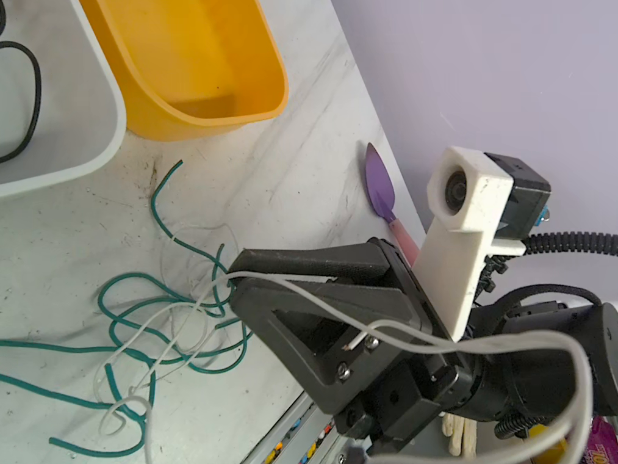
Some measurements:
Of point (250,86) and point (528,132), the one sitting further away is point (528,132).
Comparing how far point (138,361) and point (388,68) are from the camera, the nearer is point (138,361).
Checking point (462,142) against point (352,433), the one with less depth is point (352,433).
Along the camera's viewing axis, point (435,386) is 183 mm out.
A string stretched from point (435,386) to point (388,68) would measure 630 mm.
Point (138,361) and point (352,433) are 188 mm apart.
